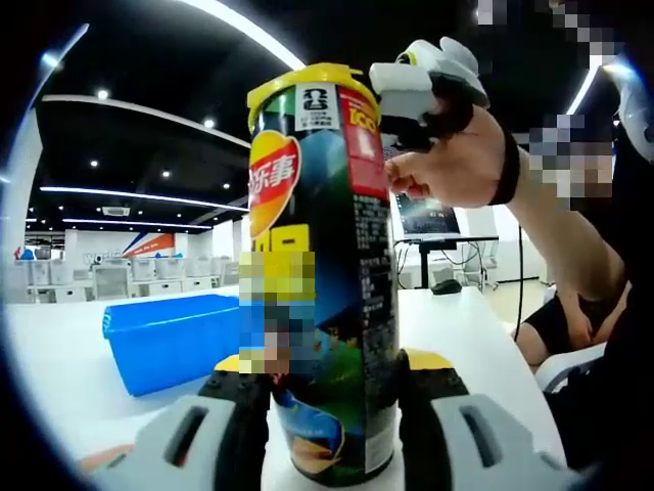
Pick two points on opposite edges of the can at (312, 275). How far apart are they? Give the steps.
Physical span ≈ 4.6 cm
Opposite edges: (265, 279), (394, 269)
Span in pixels = √((394 - 265)² + (279 - 269)²) = 129 px
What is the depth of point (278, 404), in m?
0.074
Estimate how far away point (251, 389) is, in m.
0.067
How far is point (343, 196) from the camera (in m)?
0.069
